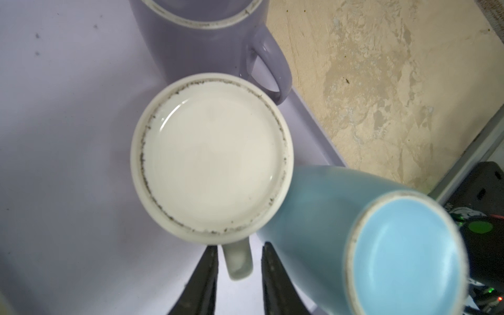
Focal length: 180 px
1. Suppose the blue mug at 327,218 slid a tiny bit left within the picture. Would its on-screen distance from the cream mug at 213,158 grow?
No.
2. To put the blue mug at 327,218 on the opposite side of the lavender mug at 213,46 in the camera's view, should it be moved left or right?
Left.
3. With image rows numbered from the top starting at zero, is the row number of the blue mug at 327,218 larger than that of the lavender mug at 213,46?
Yes.
